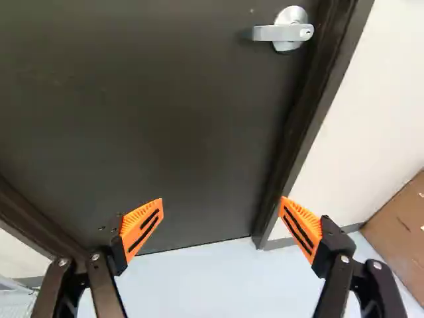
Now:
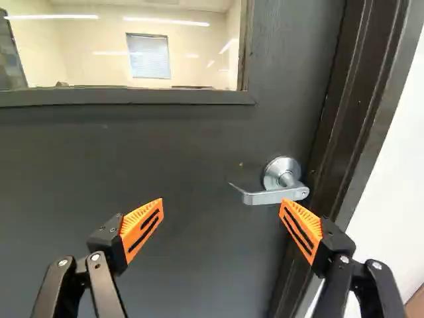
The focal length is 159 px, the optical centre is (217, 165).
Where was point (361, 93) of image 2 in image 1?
out of view
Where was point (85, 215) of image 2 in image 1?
[115, 59]
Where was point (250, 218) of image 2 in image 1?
[257, 82]
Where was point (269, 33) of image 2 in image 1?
out of view
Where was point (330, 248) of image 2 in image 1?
on the gripper
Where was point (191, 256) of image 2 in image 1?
[204, 119]
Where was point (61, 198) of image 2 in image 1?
[93, 36]
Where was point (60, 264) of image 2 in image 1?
on the gripper
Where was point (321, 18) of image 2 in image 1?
out of view
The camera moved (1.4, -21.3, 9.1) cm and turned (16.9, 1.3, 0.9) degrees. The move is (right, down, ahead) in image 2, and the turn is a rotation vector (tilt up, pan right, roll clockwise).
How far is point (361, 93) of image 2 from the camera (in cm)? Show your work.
Match in image 1: out of view, so can't triangulate
Depth ≈ 23.5 cm
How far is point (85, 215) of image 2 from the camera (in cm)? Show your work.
Match in image 1: (115, 59)
Lens distortion: small
With the camera's turn undone = (115, 59) rotated by (-16.9, -1.3, -0.9) degrees = (123, 117)
Disparity in y = 117 - 215 = -98 px
Pixels from centre = 117 - 165 = -48 px
Depth = (focal length · move down - pixels from centre · move ahead) / disparity = (159 · (-21.3) - (-48) · 9.1) / (-98) = (-3386.7 - (-436.8)) / (-98) = -2949.9 / (-98) = 30.1 cm
